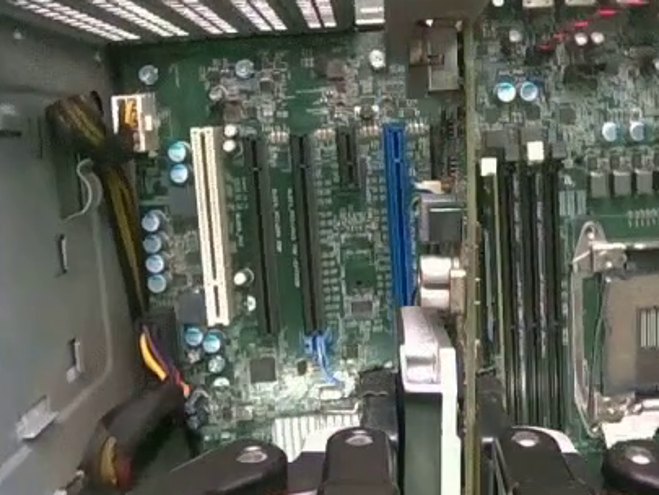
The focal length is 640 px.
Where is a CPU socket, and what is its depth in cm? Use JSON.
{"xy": [650, 302], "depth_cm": 29.4}
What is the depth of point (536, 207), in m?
0.29
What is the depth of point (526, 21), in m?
0.28
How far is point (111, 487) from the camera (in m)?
0.22
